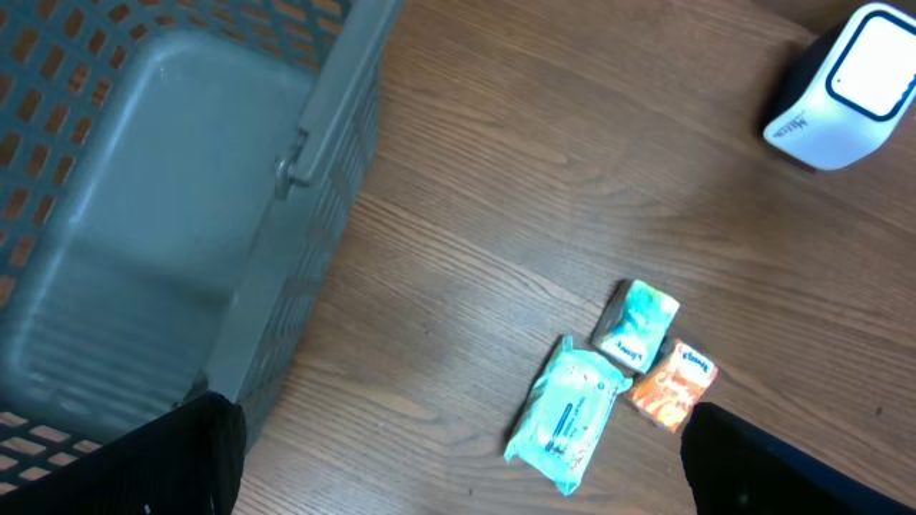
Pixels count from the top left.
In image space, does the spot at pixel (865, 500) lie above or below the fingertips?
below
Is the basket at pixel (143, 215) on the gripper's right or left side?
left
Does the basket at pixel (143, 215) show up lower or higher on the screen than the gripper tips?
higher
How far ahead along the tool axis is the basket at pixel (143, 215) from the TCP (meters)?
0.316 m
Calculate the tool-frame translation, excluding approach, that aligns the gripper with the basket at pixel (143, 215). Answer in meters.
left 0.284 m; down 0.074 m
